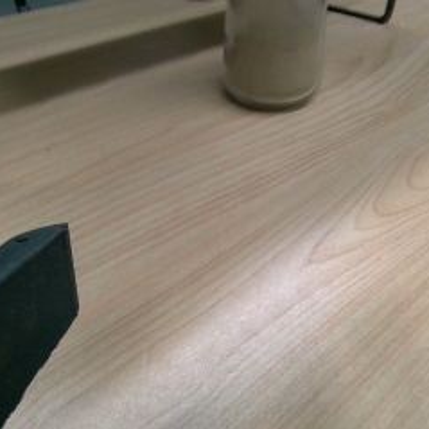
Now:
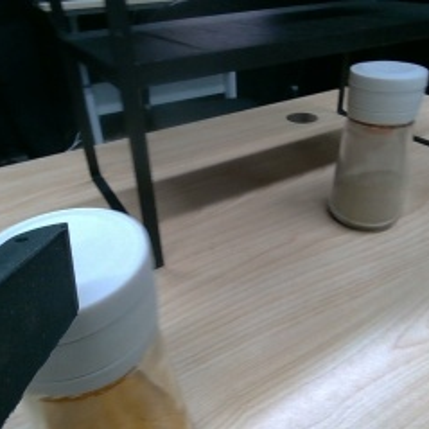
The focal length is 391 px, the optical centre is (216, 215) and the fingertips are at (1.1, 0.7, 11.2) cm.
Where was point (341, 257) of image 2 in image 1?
[238, 146]
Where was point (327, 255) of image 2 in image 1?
[217, 145]
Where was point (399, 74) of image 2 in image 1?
out of view
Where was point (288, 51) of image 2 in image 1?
out of view
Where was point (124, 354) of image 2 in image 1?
out of view
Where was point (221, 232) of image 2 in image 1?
[67, 128]
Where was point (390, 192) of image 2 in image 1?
[303, 53]
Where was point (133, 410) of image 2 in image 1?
out of view
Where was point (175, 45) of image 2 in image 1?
out of view
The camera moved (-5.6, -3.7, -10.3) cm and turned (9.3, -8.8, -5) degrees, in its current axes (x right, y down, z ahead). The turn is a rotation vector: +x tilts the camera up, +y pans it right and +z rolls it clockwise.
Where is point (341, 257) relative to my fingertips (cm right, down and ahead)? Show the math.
Match in image 1: (238, 146)
Lens distortion: small
Corrected for the turn = (238, 146) rotated by (-9.3, 8.8, 5) degrees = (302, 214)
Disparity in y = 214 - 257 = -43 px
Pixels from centre = 214 - 215 = -1 px
Depth = (focal length * move down - pixels from centre * move ahead) / disparity = (391 * (-3.7) - (-1) * (-10.3)) / (-43) = (-1446.7 - 10.3) / (-43) = -1457 / (-43) = 33.9 cm
Right of the camera = (x - centre x) * depth / focal length = (341 - 216) * 33.9 / 391 = 10.8 cm
Down from the camera = (y - centre y) * depth / focal length = (257 - 215) * 33.9 / 391 = 3.6 cm
Offset = (right, down, depth) - fingertips = (10.8, 3.6, 33.9) - (1.1, 0.7, 11.2) = (9.7, 2.9, 22.7) cm
Between the fingers? no
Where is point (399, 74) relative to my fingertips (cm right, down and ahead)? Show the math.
Match in image 1: out of view, so can't triangulate
Estimated depth ≈ 28.7 cm
Right of the camera ≈ 13.6 cm
Down from the camera ≈ -10.4 cm
Offset = (right, down, depth) - fingertips = (13.6, -10.4, 28.7) - (1.1, 0.7, 11.2) = (12.5, -11.1, 17.5) cm
Between the fingers? no
